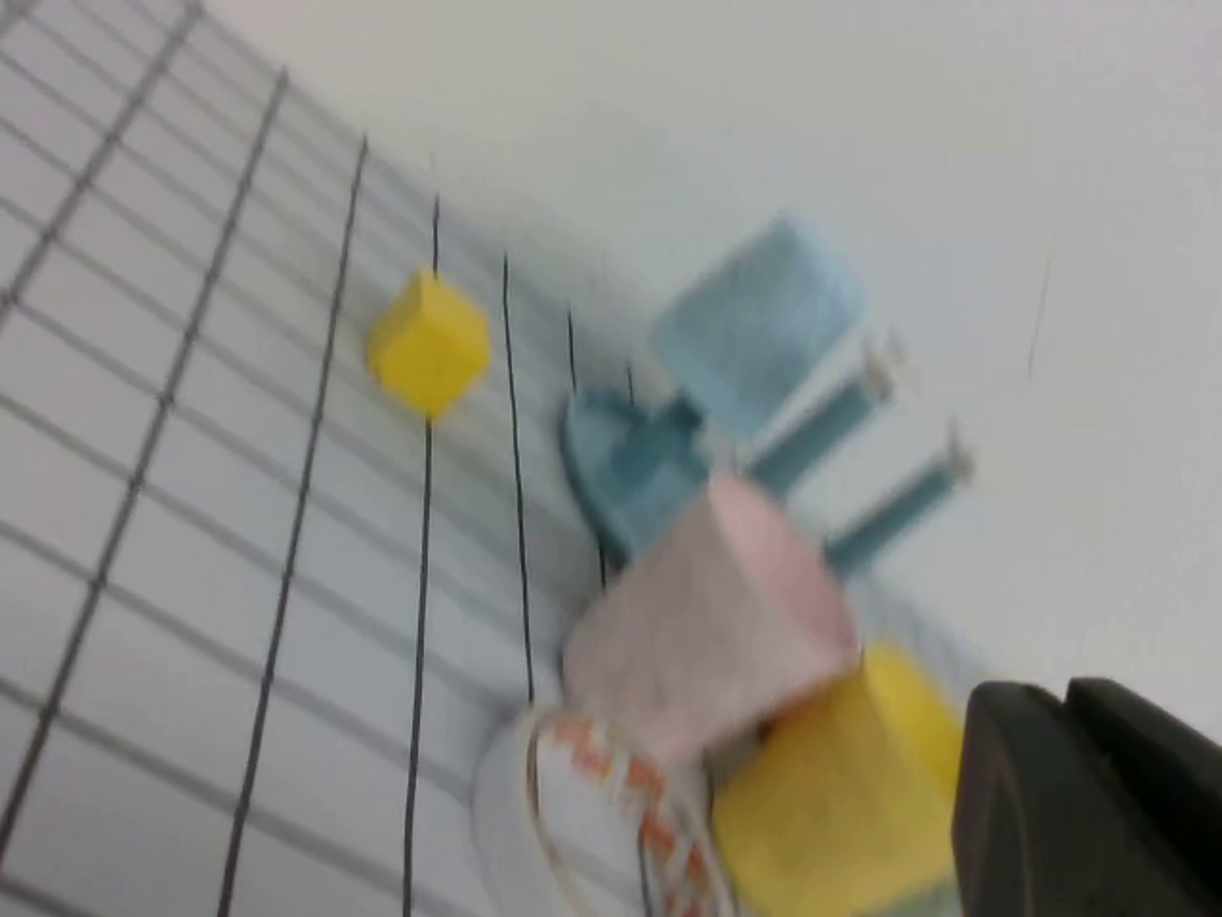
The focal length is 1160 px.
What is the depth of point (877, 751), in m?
0.39
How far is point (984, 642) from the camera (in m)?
0.93
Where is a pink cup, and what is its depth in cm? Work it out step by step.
Location: (728, 621)
Edge pixels: (635, 563), (786, 704)
Size in pixels = sqrt((786 - 635)^2 + (704 - 563)^2) = 207 px
True size ≈ 7.2 cm
Depth = focal length * true size / size in pixels = 1160 * 7.2 / 207 = 40.3 cm
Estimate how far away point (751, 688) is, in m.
0.39
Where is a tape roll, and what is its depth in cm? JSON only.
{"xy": [558, 765], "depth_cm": 38.7}
